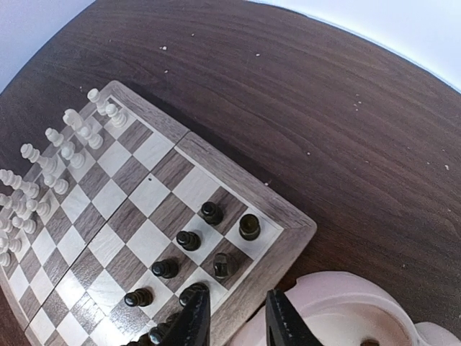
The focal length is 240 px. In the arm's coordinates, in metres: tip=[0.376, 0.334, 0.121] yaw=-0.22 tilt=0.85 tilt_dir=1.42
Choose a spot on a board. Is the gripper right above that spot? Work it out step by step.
Board: pixel (140, 189)
Where the gripper would land: (247, 291)
Error right in the image ≈ -0.093 m
Error up in the image ≈ 0.085 m
Image right, in the arm's axes = (cos(yaw), sin(yaw)) = (cos(-0.22), sin(-0.22)) = (0.976, -0.218)
Image up, in the arm's axes = (-sin(yaw), cos(yaw)) = (0.218, 0.976)
Move = error right · image right + error up · image up = -0.093 · (0.976, -0.218) + 0.085 · (0.218, 0.976) = (-0.072, 0.103) m
New position = tip + move = (0.376, 0.334) + (-0.072, 0.103) = (0.304, 0.437) m
Distance to move = √((-0.072)² + 0.103²) = 0.126 m
Lined up (within 0.02 m)? 0.126 ≥ 0.02, so no
